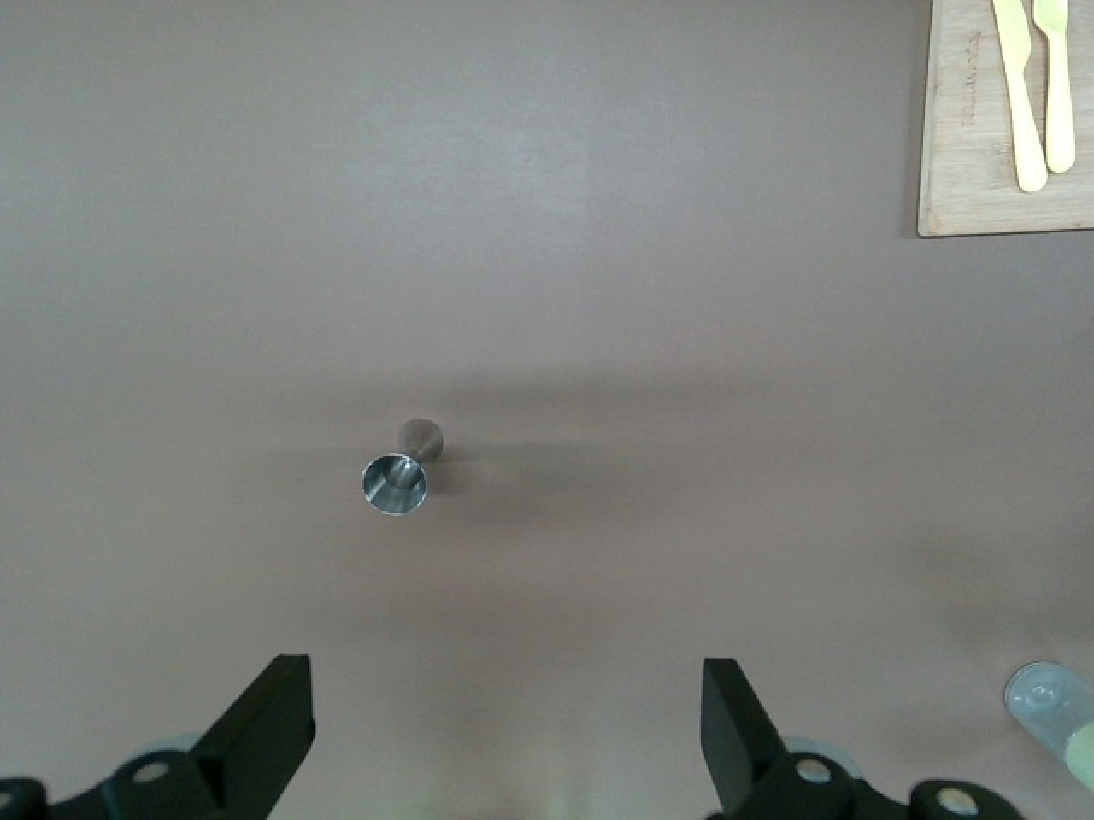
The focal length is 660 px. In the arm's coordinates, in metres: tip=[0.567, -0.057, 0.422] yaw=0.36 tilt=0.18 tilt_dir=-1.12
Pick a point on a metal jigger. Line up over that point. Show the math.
Metal jigger: at (397, 477)
Spot straight below the gripper: (531, 357)
Gap right in the image ≈ -0.100 m
Gap up in the image ≈ -0.067 m
Image right, in the arm's axes = (cos(yaw), sin(yaw)) = (cos(0.36), sin(0.36)) = (0.936, 0.352)
Image up, in the arm's axes = (-sin(yaw), cos(yaw)) = (-0.352, 0.936)
Move = gap right × image right + gap up × image up = -0.100 × (0.936, 0.352) + (-0.067) × (-0.352, 0.936) = (-0.070, -0.098) m
New position = tip + move = (0.567, -0.057) + (-0.070, -0.098) = (0.497, -0.155) m
Length of the move = √((-0.070)² + (-0.098)²) = 0.120 m
Already lined up (within 0.02 m)? 0.120 ≥ 0.02, so no
